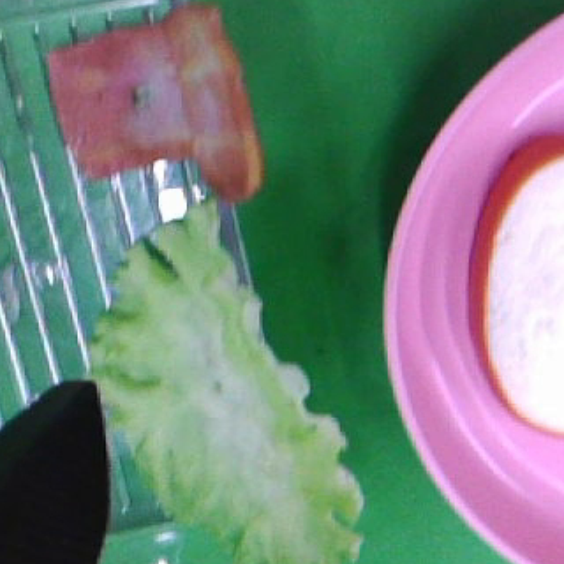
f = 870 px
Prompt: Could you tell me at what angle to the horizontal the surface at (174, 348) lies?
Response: approx. 24 degrees

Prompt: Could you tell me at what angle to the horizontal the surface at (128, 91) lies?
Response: approx. 3 degrees

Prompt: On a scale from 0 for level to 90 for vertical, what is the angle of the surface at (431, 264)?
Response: approx. 37 degrees

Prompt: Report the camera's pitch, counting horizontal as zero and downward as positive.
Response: approx. 74 degrees

